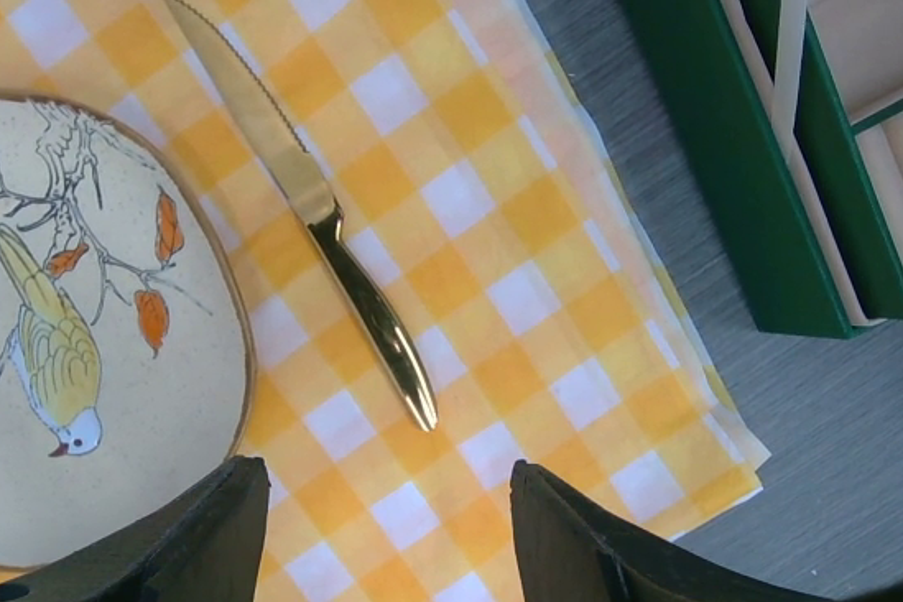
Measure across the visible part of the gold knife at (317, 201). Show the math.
True size ≈ 1.7 cm
Edge pixels: (297, 214), (331, 194)
Size in the image = √((331 − 297)² + (214 − 194)²) = 39 px
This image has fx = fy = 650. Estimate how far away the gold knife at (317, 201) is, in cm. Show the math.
Distance = focal length × true size ÷ size in the image = 650 × 1.7 ÷ 39 = 28.3 cm
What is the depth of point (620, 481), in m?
0.299
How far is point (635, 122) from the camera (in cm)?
28.2
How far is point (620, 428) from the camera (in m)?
0.296
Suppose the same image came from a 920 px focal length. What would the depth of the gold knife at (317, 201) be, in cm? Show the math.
Distance = focal length × true size ÷ size in the image = 920 × 1.7 ÷ 39 = 40.1 cm
